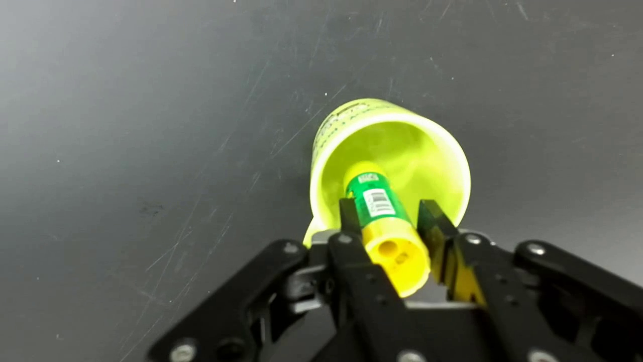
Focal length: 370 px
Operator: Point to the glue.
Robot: (374, 193)
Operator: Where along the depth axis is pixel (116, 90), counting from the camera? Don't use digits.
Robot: twenty-seven centimetres
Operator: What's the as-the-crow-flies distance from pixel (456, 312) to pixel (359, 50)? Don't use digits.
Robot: twenty-two centimetres
